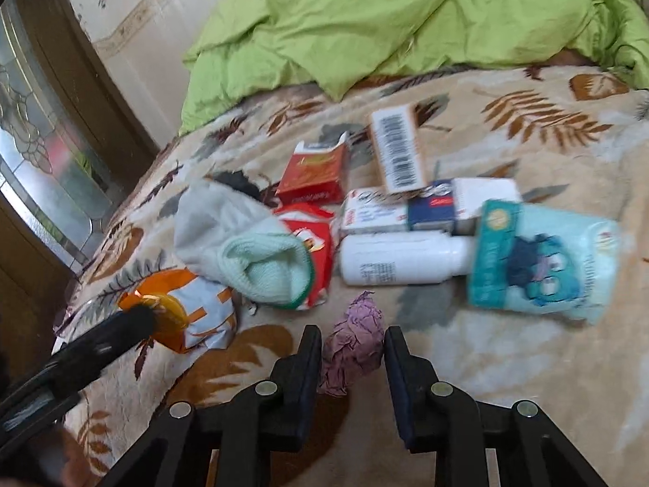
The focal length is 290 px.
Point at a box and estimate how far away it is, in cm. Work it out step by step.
Location: (369, 210)
Opposite edges: (342, 212), (407, 208)
Apparent size = √((407 − 342)² + (212 − 208)²) = 65 px
Physical size ≈ 4.0 cm
Depth = focal length × physical size / apparent size = 290 × 4.0 / 65 = 17.8 cm
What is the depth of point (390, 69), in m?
0.397
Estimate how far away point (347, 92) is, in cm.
40.8
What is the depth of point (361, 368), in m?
0.119
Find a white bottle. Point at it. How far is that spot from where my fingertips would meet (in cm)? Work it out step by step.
Where the fingertips would meet: pixel (352, 336), depth ≈ 12.9 cm
White bottle: pixel (387, 258), depth ≈ 15.3 cm
Forward = object depth − fingertip depth = 15.3 − 12.9 = 2.4 cm
Right of the fingertips ≈ 1.9 cm
Down from the fingertips ≈ -3.6 cm
Straight-line distance = √(forward² + right² + down²) = √(2.4² + 1.9² + (-3.6)²) = 4.7 cm
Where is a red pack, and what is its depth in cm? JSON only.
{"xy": [309, 222], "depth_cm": 19.6}
